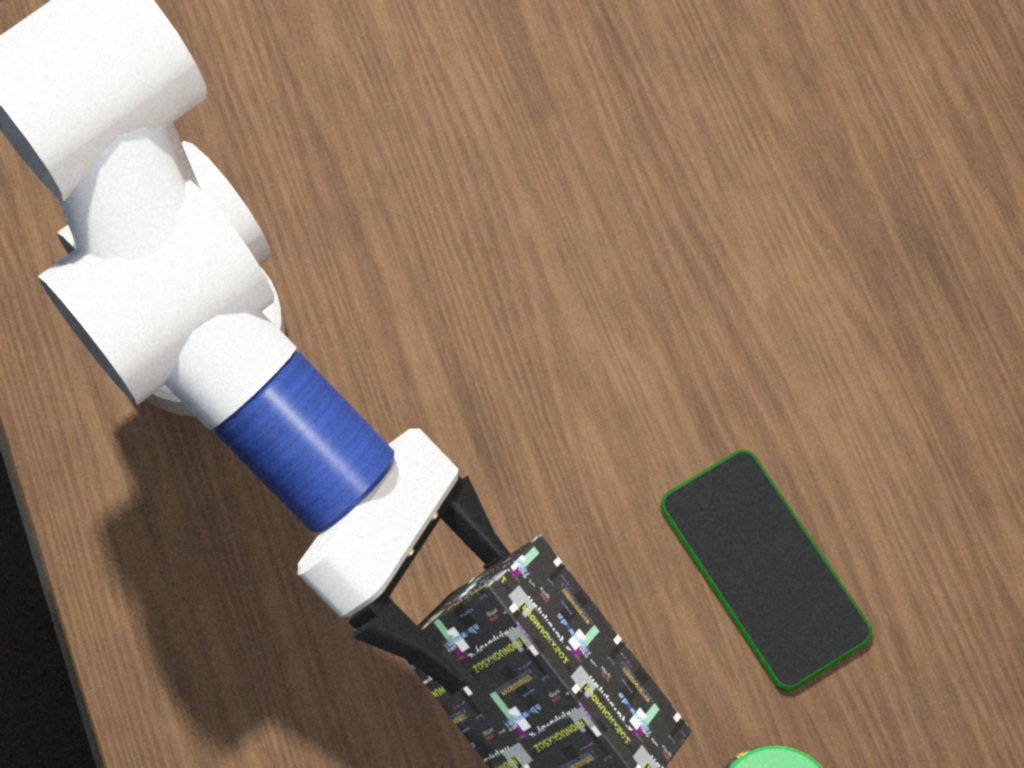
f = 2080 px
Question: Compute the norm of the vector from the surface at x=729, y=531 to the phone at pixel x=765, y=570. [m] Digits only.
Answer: 0.03

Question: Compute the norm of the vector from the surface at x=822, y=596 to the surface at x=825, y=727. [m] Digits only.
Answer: 0.08

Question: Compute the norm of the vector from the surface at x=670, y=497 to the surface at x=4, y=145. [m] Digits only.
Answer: 0.49

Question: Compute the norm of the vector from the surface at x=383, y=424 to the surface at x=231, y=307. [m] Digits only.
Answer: 0.27

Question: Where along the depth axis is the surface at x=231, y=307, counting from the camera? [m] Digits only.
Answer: 1.05

